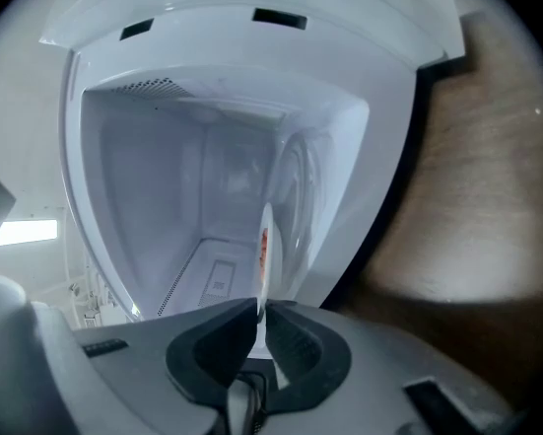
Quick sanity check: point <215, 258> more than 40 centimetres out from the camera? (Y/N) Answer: N
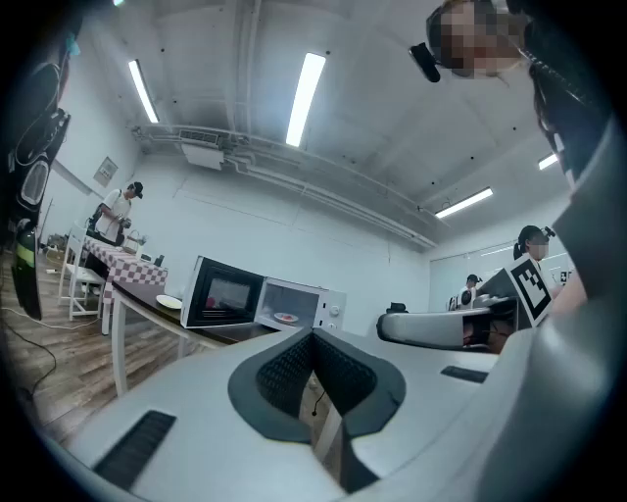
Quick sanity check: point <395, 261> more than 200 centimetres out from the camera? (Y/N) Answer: Y
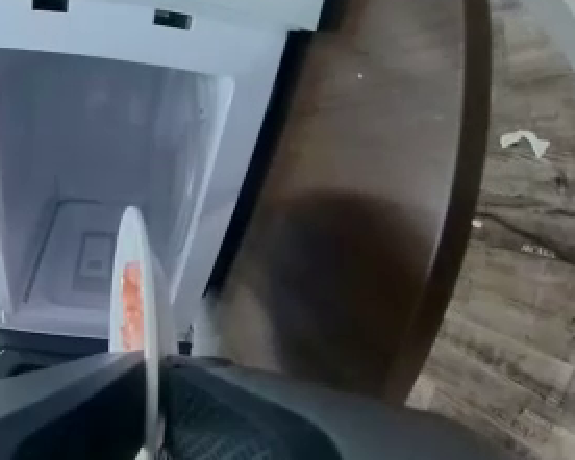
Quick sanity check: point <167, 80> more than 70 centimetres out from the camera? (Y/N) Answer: N
